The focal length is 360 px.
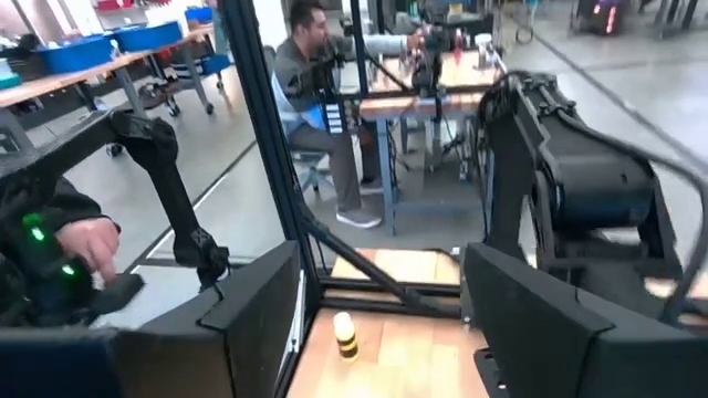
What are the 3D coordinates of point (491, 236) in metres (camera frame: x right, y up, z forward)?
(0.224, -0.064, 0.575)

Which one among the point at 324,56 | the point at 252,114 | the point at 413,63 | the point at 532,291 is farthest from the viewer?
the point at 324,56

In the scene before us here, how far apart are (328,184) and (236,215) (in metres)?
0.732

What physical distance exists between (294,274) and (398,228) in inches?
83.03

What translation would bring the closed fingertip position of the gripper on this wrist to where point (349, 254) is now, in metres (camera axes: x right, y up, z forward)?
(-0.016, -0.090, 0.555)

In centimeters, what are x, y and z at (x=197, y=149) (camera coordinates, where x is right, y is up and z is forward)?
(-168.3, 50.4, 390.1)

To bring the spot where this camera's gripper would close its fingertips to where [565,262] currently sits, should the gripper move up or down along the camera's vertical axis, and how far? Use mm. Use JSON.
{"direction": "down", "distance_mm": 27}

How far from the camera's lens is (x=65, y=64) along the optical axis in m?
3.066

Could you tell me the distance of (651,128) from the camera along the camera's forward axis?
2.863 meters

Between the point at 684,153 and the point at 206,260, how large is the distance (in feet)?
10.462

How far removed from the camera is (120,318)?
1.942 meters

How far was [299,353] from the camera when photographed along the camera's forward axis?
0.673 meters

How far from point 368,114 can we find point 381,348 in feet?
4.448

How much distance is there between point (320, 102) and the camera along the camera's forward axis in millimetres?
1937

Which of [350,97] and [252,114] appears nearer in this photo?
[252,114]

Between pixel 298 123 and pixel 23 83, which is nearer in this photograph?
pixel 298 123

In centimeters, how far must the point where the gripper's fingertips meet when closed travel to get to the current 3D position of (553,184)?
19.6

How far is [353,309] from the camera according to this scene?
73.9 cm

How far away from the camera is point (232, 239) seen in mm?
2439

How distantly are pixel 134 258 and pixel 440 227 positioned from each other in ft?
6.620

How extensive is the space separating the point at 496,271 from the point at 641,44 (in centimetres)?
640.4

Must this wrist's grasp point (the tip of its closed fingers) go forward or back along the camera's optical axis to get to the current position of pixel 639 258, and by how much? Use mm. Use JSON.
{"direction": "forward", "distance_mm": 128}

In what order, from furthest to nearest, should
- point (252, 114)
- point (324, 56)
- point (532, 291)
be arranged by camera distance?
1. point (324, 56)
2. point (252, 114)
3. point (532, 291)

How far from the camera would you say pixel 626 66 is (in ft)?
13.659

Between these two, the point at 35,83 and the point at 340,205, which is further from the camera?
the point at 35,83

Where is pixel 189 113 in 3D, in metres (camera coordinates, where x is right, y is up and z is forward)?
(-2.321, 1.184, 5.118)

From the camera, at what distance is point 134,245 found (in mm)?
2510
